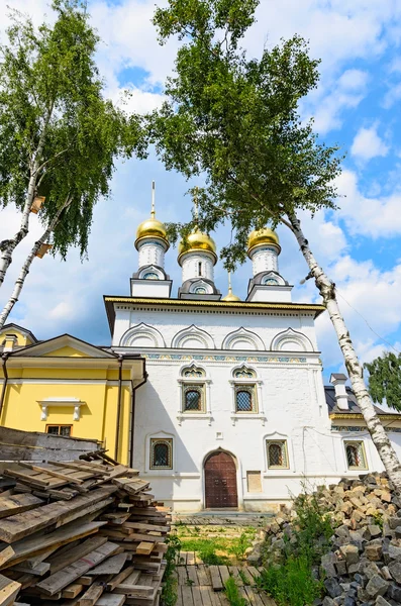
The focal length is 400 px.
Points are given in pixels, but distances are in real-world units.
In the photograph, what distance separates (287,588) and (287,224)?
23.0 ft

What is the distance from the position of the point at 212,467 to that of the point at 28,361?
7230 mm

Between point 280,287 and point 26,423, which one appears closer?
point 26,423

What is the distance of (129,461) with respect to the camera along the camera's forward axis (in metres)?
12.2

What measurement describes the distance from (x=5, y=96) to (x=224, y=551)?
10.7 metres

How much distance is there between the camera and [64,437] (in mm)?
4883

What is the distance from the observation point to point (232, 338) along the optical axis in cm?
1625

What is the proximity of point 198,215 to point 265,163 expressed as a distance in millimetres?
2657

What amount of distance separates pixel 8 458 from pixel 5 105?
29.2 feet

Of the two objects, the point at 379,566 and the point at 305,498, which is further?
the point at 305,498

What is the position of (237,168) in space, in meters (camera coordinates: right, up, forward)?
(0.90, 3.23, 9.50)

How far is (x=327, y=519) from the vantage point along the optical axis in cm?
589

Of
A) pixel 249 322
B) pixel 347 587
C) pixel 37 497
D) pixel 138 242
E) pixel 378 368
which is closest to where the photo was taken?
pixel 37 497

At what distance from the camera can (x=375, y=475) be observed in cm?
718

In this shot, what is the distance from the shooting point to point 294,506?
7121 mm

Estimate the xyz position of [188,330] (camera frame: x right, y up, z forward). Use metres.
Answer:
(-0.49, -1.13, 16.09)

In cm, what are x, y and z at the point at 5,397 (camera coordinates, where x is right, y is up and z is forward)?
(-602, -292, 1223)

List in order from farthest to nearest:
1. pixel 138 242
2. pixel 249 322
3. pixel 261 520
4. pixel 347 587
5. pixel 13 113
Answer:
pixel 138 242 → pixel 249 322 → pixel 261 520 → pixel 13 113 → pixel 347 587

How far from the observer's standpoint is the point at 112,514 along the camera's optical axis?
161 inches

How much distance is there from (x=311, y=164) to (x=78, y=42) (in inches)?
270

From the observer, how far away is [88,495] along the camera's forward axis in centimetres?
342

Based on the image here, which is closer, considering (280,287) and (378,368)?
(280,287)

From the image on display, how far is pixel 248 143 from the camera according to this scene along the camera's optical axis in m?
9.15
